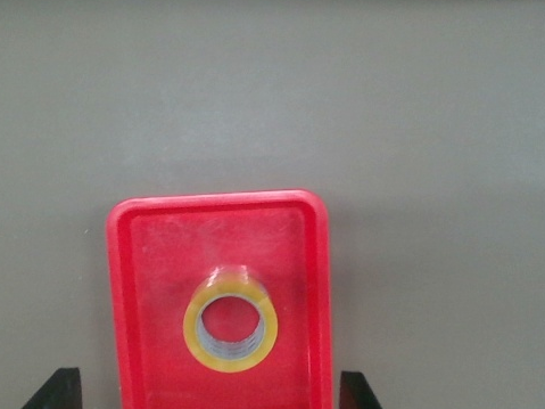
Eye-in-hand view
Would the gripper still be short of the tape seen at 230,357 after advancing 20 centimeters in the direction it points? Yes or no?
Yes
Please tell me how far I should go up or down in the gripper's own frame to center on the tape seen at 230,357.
Down: 14.4 centimeters
